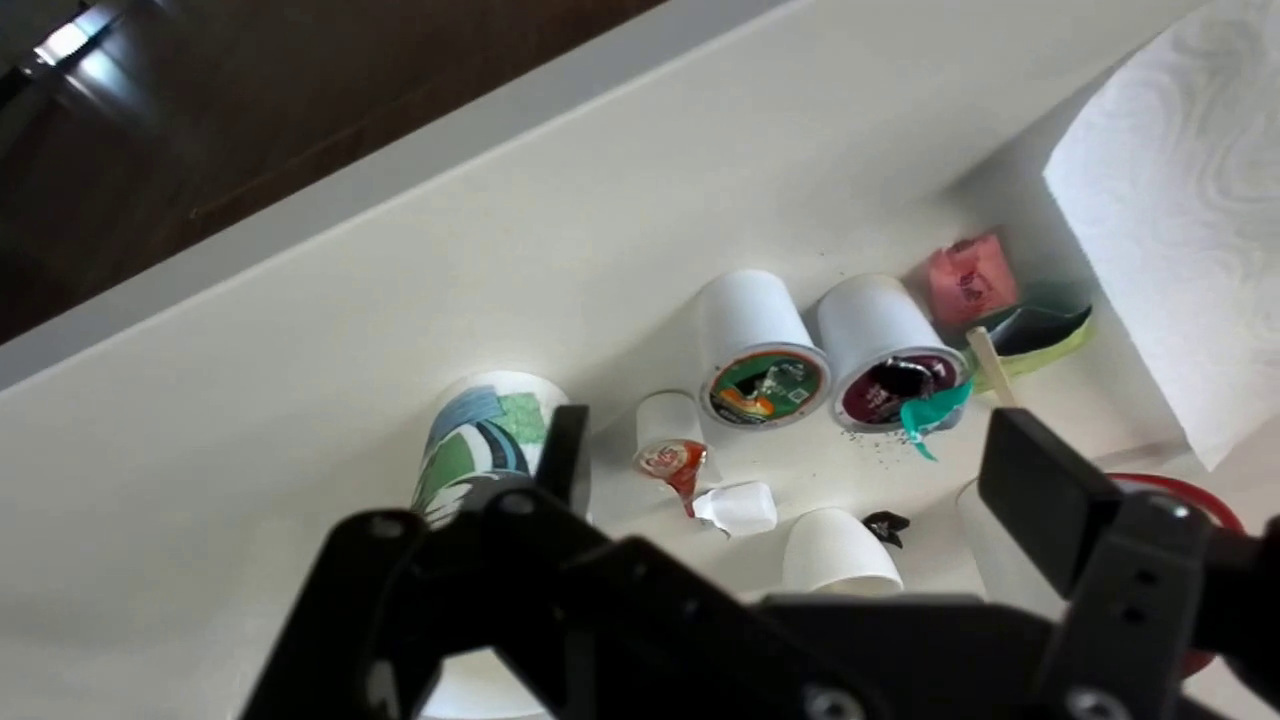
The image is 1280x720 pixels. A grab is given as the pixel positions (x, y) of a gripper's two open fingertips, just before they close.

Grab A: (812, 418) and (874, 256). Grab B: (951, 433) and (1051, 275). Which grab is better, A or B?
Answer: A

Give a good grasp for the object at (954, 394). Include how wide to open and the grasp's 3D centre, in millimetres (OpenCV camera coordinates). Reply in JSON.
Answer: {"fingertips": [[678, 385], [831, 265]], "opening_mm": 78, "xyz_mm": [39, -13, 275]}

